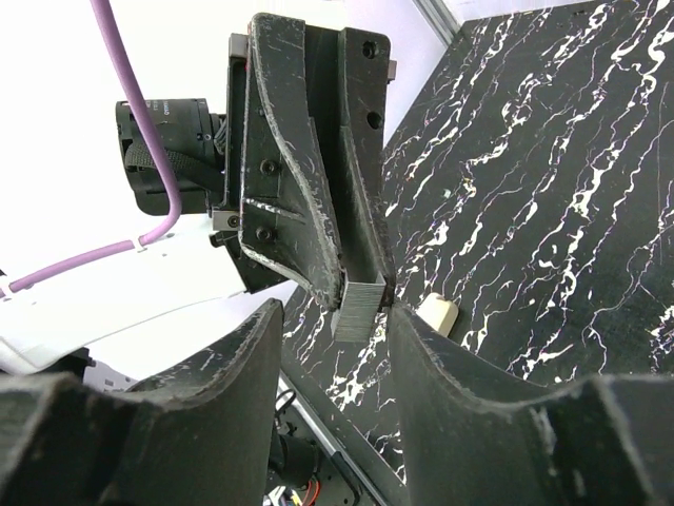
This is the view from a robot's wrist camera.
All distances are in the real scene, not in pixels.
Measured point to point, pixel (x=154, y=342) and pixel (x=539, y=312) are 24.9 inches apart.
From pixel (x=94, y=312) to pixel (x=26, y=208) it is 16.0 inches.
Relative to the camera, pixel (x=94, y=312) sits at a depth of 11.5 inches.
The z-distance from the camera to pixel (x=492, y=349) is 18.8 inches.
